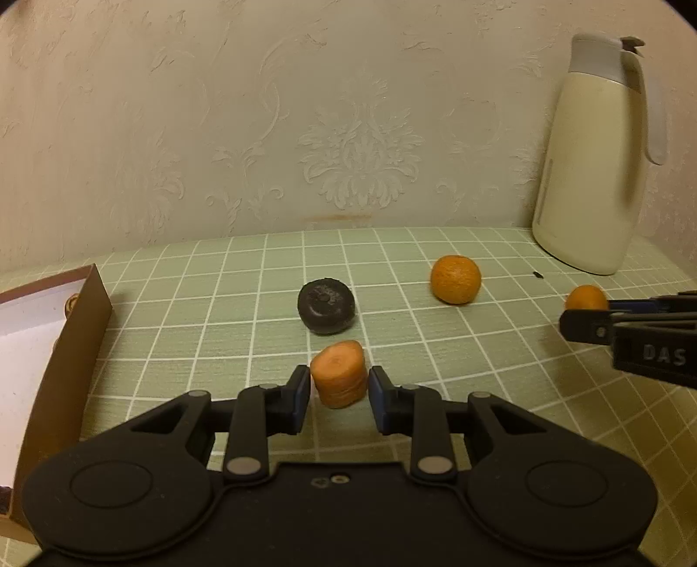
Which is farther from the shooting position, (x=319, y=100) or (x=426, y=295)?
(x=319, y=100)

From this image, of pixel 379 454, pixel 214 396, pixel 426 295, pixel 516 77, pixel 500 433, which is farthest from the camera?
pixel 516 77

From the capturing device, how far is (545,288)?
0.874ft

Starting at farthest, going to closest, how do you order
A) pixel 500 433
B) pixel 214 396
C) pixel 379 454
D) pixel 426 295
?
1. pixel 426 295
2. pixel 214 396
3. pixel 379 454
4. pixel 500 433

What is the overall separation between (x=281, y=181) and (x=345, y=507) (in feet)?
1.12

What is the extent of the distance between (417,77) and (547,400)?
12.91 inches

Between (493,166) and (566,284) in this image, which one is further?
(493,166)

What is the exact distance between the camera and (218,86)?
0.27 meters

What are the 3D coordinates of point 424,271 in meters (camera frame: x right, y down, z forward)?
(0.074, -0.023, 0.286)

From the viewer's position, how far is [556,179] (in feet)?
0.94

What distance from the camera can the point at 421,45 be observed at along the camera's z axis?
0.26 m

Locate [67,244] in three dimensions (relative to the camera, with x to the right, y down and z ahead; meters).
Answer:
(-0.382, -0.071, 0.326)

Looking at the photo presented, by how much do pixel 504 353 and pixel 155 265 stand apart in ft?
1.07

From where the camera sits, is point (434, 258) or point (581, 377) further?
point (434, 258)

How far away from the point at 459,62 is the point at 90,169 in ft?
1.48

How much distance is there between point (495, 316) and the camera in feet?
0.77

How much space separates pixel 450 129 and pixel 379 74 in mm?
104

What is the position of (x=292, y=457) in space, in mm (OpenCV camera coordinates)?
(-25, 80, 146)

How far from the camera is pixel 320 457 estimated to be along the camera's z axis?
0.15m

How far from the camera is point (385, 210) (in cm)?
37.5

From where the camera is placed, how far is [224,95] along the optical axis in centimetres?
27.5

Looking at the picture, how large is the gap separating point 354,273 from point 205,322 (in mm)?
131

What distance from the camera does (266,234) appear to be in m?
0.34
